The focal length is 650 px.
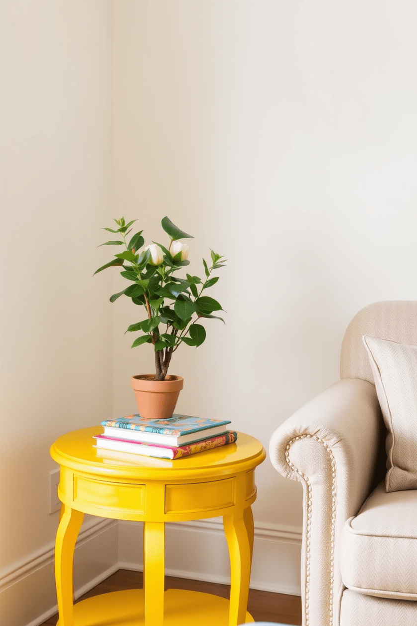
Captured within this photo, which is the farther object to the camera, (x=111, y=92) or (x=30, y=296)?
(x=111, y=92)

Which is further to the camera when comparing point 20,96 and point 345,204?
point 345,204

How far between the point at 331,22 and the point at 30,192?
1.04 meters

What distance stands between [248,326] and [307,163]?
0.54 metres

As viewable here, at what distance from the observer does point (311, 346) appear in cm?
201

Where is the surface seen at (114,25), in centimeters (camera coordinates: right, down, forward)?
(-31, -96, 217)

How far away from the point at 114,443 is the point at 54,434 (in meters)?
0.42

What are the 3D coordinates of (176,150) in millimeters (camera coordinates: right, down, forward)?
(-106, -533, 2129)

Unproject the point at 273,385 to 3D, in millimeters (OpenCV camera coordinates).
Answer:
(206, 230, 2044)

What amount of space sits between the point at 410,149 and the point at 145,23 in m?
0.96

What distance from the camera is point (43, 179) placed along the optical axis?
70.1 inches

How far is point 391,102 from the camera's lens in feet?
6.30

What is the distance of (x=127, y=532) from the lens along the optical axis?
7.12 feet

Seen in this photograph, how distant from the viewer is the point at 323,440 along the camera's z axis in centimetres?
128

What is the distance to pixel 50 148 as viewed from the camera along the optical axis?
5.95 feet

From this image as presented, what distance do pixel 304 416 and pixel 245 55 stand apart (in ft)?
4.12

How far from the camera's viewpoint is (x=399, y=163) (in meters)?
1.92

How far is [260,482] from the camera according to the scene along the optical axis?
2055mm

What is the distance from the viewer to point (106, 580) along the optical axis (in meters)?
2.06

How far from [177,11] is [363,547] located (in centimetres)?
173

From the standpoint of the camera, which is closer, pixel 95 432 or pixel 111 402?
pixel 95 432
